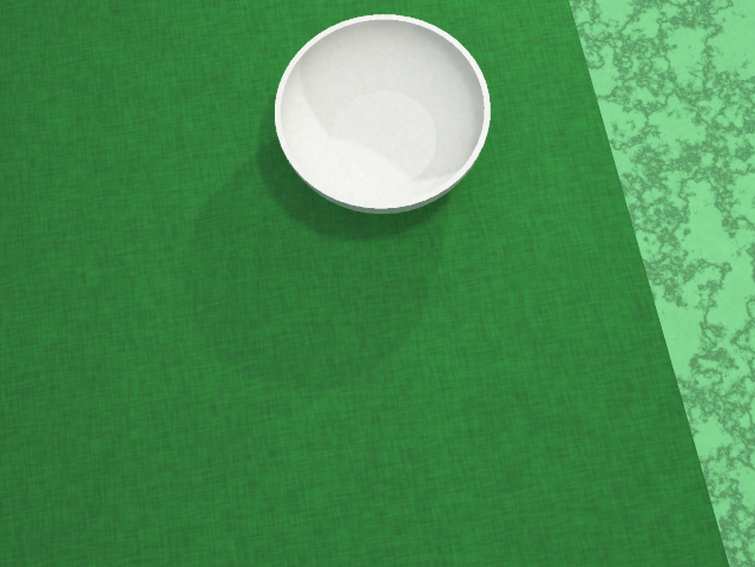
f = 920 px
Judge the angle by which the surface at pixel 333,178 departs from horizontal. 41°
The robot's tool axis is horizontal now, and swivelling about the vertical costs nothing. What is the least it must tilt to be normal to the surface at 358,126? 90°
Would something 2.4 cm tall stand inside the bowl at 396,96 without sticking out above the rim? yes
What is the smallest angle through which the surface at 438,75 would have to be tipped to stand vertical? 41°
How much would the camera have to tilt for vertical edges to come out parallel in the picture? 73°
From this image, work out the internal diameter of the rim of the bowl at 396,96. 14.7 cm
